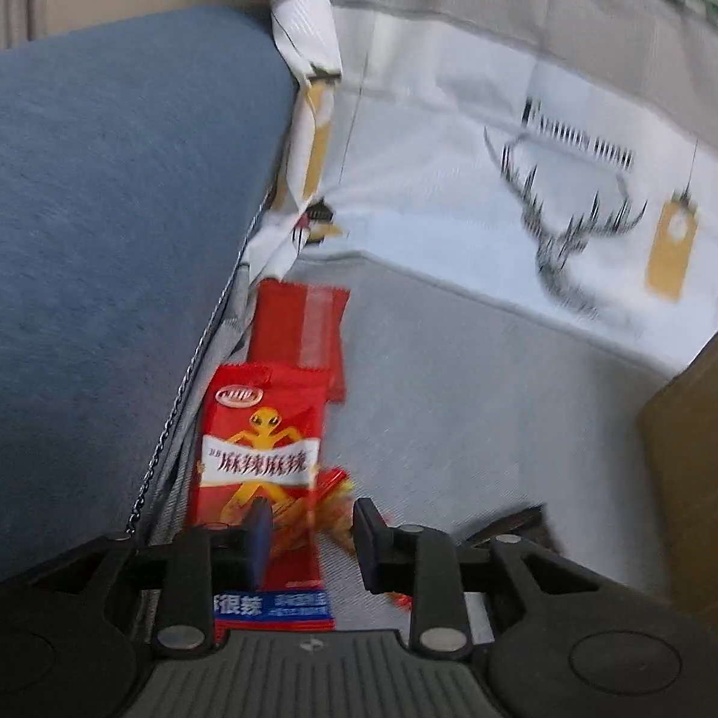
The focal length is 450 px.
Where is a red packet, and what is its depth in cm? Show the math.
Pixel: (298, 318)
Opposite edges: (252, 333), (341, 345)
Apparent span = sqrt((341 - 252)^2 + (345 - 333)^2) = 90 px
Real span ≈ 5.1 cm
Distance = focal length * real span / apparent span = 450 * 5.1 / 90 = 25.5 cm
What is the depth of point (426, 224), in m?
0.37
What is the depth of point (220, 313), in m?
0.23
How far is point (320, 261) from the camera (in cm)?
31.3
